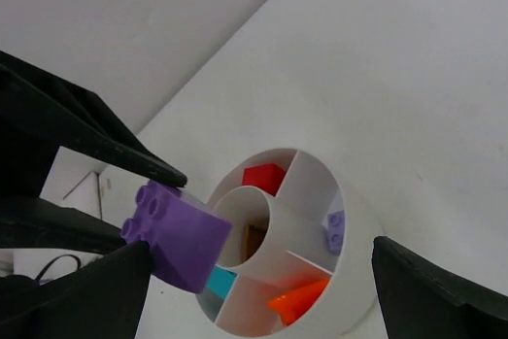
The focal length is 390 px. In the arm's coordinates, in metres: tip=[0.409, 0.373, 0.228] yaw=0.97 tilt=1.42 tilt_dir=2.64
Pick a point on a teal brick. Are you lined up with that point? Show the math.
Teal brick: at (220, 282)
Where the gripper would land, going straight down: (407, 328)
Error right in the image ~ -0.112 m
Error up in the image ~ 0.033 m
Image right, in the arm's axes = (cos(yaw), sin(yaw)) = (cos(0.97), sin(0.97)) = (0.565, 0.825)
Image up, in the arm's axes = (-sin(yaw), cos(yaw)) = (-0.825, 0.565)
Move = error right * image right + error up * image up = -0.112 * (0.565, 0.825) + 0.033 * (-0.825, 0.565) = (-0.091, -0.074) m
Target = tip + move = (0.409, 0.373) + (-0.091, -0.074) = (0.318, 0.299) m
Distance to move = sqrt((-0.091)**2 + (-0.074)**2) = 0.117 m
Lined up (within 0.02 m)? 0.117 >= 0.02, so no
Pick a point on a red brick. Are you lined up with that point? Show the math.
Red brick: at (263, 177)
Where the gripper would land, going straight down: (407, 328)
Error right in the image ~ -0.070 m
Error up in the image ~ 0.112 m
Image right, in the arm's axes = (cos(yaw), sin(yaw)) = (cos(0.97), sin(0.97)) = (0.565, 0.825)
Image up, in the arm's axes = (-sin(yaw), cos(yaw)) = (-0.825, 0.565)
Move = error right * image right + error up * image up = -0.070 * (0.565, 0.825) + 0.112 * (-0.825, 0.565) = (-0.132, 0.006) m
Target = tip + move = (0.409, 0.373) + (-0.132, 0.006) = (0.277, 0.379) m
Distance to move = sqrt((-0.132)**2 + 0.006**2) = 0.132 m
Lined up (within 0.02 m)? 0.132 >= 0.02, so no
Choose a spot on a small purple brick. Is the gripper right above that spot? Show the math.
Small purple brick: at (335, 231)
Where the gripper would land, going straight down: (407, 328)
Error right in the image ~ -0.031 m
Error up in the image ~ 0.071 m
Image right, in the arm's axes = (cos(yaw), sin(yaw)) = (cos(0.97), sin(0.97)) = (0.565, 0.825)
Image up, in the arm's axes = (-sin(yaw), cos(yaw)) = (-0.825, 0.565)
Move = error right * image right + error up * image up = -0.031 * (0.565, 0.825) + 0.071 * (-0.825, 0.565) = (-0.076, 0.015) m
Target = tip + move = (0.409, 0.373) + (-0.076, 0.015) = (0.333, 0.388) m
Distance to move = sqrt((-0.076)**2 + 0.015**2) = 0.077 m
Lined up (within 0.02 m)? 0.077 >= 0.02, so no
